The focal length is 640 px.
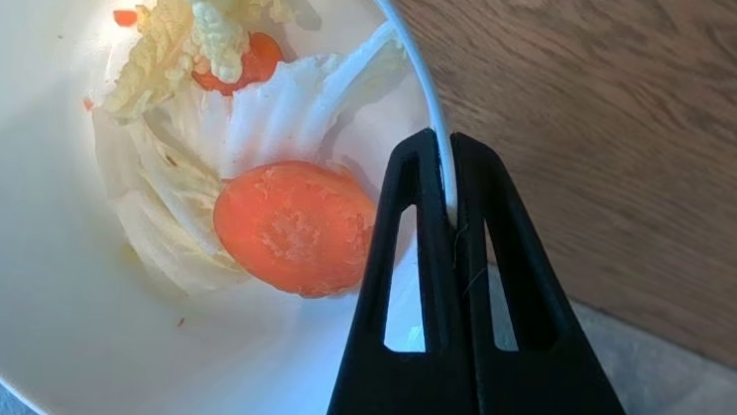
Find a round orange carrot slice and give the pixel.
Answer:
[298,224]

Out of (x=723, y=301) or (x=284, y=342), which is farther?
(x=723, y=301)

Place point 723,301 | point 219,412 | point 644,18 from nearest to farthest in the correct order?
point 219,412 → point 644,18 → point 723,301

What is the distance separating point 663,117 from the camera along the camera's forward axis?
54.5cm

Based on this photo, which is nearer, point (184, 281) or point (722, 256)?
point (184, 281)

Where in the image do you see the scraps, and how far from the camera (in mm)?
[222,113], 158 mm

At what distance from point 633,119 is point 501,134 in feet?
0.381

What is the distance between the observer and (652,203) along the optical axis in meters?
0.581

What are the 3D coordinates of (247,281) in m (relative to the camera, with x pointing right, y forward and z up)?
(-0.032, 0.172, -0.020)

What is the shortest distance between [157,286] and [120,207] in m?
0.023

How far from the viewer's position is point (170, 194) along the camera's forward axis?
16.7 cm

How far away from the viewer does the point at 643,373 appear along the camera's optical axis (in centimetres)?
66.8

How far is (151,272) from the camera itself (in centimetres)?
17.2

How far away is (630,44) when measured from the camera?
522 millimetres

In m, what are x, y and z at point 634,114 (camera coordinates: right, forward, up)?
(0.234, 0.547, 0.082)

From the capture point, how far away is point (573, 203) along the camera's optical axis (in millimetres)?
590

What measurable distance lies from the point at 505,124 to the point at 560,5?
0.112 meters

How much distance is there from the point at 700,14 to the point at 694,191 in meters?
0.161

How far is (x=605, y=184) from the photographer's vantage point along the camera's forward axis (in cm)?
57.8
